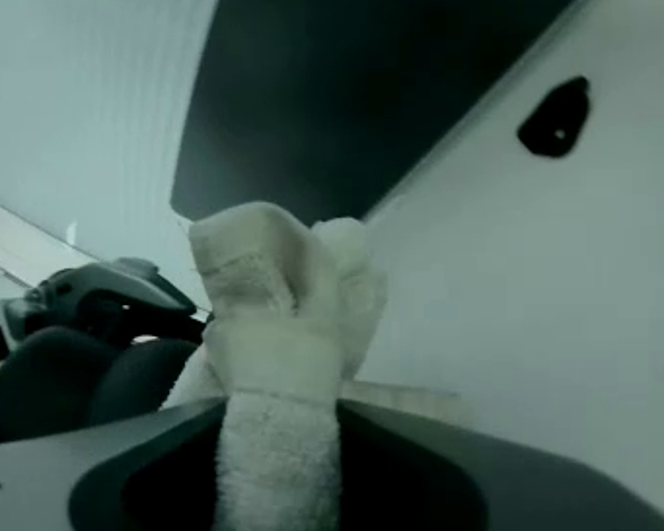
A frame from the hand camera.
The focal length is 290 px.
I want the one farther from the camera, the cloth near (x=281, y=325) or point (x=170, y=294). (Use None if it's out of view.)
point (x=170, y=294)
